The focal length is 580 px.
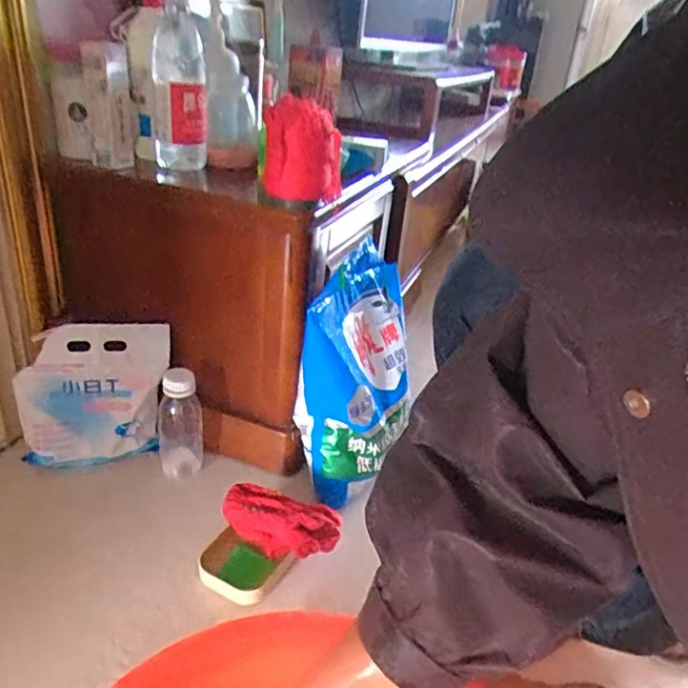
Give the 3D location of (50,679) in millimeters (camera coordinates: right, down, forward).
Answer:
(-280, 320, 550)

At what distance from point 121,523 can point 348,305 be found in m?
0.398

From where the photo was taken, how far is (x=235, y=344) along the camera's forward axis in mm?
747

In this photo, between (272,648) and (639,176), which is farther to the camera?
(272,648)

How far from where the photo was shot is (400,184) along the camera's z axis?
1061 millimetres

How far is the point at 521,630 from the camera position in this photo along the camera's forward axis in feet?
1.135

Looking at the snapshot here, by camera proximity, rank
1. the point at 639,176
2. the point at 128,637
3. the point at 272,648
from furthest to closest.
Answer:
the point at 128,637, the point at 272,648, the point at 639,176

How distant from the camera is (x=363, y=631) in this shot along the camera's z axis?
394 millimetres

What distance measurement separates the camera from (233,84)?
81.7 cm

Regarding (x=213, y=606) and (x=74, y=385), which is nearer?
(x=213, y=606)

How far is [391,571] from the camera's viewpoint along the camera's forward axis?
14.84 inches

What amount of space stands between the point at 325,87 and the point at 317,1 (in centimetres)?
25.4

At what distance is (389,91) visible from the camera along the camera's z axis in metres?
1.921

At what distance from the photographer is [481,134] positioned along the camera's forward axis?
5.824 ft

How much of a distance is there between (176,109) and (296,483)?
1.648ft

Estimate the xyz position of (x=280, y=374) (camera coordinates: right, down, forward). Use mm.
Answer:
(-87, 43, 794)

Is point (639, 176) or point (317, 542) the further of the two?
point (317, 542)

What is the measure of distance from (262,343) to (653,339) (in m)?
0.590

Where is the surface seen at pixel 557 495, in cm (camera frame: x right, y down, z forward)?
(12.3, 8.7, 33.2)

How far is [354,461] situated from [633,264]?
23.02 inches

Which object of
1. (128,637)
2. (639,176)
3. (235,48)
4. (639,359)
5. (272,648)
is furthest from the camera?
(235,48)

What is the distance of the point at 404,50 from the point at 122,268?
4.346 feet

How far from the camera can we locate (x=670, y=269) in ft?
0.663
